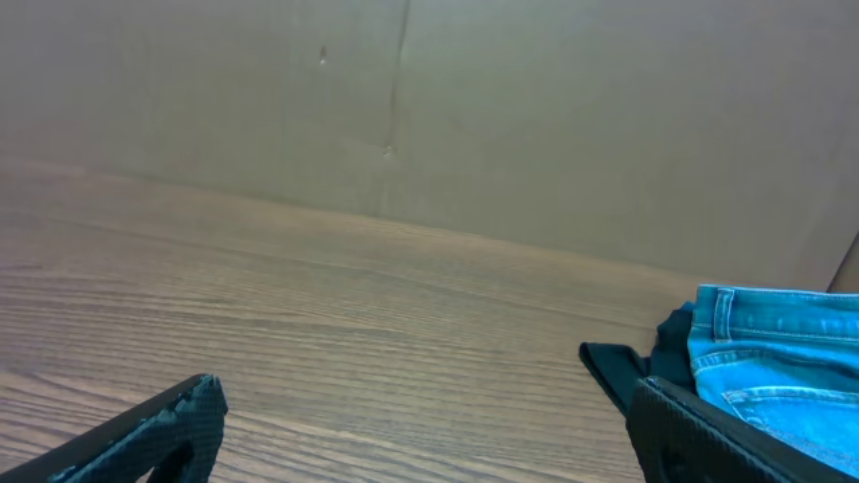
<question>teleop check: sideways distance from claw to the paler denim?
1: 30 cm right
2: 30 cm left</question>
<answer>1</answer>
<question>teleop check: sideways distance from claw to the dark garment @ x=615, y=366?
1: 17 cm right
2: 17 cm left</question>
<answer>1</answer>
<question>teleop check: sideways distance from claw to the waistband?
1: 28 cm right
2: 28 cm left</question>
<answer>1</answer>
<question>Would the paler denim remain out ahead of the end effector after it moves 30 cm forward?
1: Yes
2: No</question>
<answer>2</answer>
<question>How much does the wrist need to advance for the fingertips to be even with the waistband?
1: 51 cm
2: 25 cm
3: 104 cm
4: 214 cm</question>
<answer>2</answer>
